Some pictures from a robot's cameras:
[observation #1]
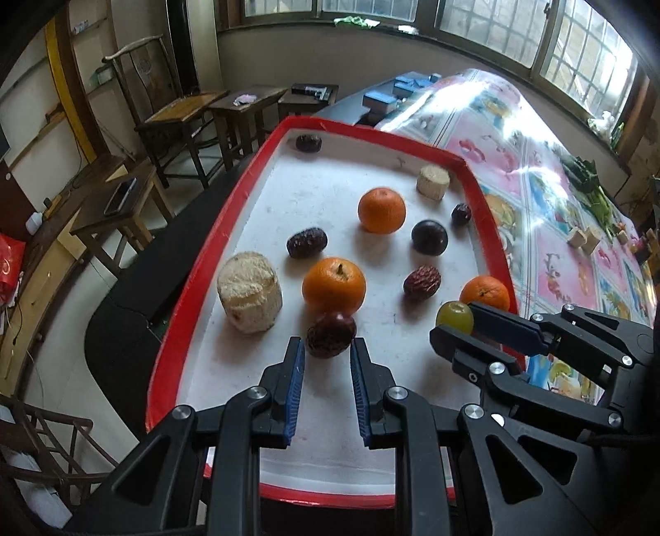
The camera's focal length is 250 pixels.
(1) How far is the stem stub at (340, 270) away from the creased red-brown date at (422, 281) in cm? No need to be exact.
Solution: 6
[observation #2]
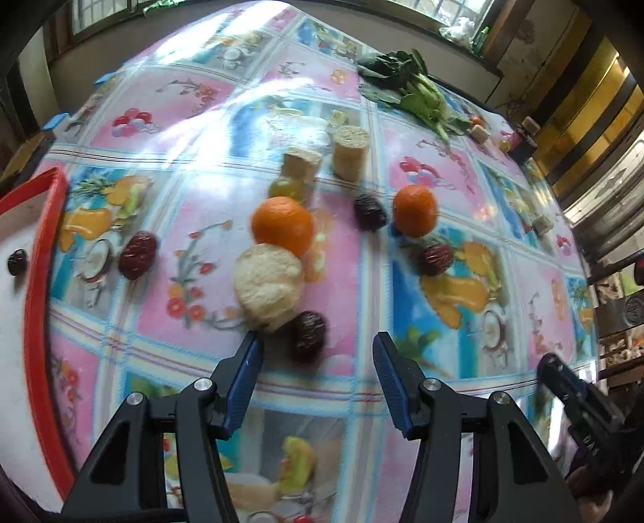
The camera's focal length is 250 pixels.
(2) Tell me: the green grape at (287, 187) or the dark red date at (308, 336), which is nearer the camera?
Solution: dark red date
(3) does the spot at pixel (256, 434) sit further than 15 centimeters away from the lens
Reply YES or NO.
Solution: NO
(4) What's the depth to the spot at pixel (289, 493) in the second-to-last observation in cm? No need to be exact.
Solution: 8
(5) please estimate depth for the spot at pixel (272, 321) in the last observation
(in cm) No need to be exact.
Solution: 11
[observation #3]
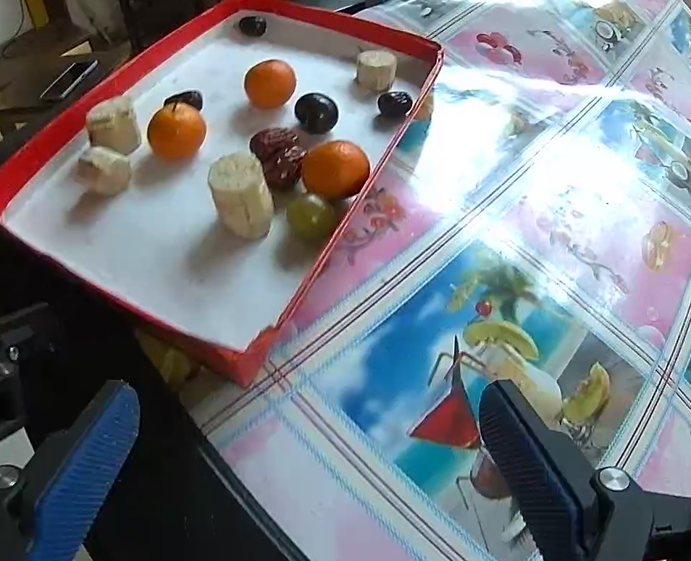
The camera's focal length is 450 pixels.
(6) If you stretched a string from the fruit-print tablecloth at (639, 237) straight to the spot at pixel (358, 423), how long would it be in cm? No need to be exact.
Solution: 22
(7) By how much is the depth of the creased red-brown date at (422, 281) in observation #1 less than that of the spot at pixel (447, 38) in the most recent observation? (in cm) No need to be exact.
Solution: 20
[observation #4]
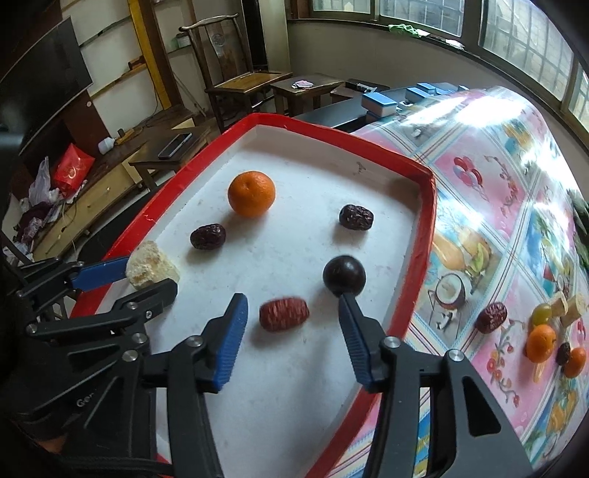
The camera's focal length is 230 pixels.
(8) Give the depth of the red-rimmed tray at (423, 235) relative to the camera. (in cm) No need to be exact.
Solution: 15
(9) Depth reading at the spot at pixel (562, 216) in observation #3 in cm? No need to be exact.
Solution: 26
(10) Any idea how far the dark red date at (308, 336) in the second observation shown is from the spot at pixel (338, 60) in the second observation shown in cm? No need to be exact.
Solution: 41
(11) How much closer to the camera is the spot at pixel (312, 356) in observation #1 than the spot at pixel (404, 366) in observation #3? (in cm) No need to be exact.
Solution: 6
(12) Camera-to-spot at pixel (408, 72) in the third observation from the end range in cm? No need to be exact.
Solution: 26
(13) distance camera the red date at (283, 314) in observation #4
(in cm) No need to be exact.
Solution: 12
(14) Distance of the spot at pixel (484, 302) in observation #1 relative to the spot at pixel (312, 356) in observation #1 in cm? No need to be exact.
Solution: 11
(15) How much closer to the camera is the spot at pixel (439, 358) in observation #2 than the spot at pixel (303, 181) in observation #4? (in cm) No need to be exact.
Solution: 6
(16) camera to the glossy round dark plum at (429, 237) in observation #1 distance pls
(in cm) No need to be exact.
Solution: 17
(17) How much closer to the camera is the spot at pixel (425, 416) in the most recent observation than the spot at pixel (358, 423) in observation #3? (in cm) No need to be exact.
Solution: 9
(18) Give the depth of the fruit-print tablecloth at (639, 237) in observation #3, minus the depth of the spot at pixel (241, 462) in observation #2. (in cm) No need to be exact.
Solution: 16
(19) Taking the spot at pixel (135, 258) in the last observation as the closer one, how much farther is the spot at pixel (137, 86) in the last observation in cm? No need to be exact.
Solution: 96
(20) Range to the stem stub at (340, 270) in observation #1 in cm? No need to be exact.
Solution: 13
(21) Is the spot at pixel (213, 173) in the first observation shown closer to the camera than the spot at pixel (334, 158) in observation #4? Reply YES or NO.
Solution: NO
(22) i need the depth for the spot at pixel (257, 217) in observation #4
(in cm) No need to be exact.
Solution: 18
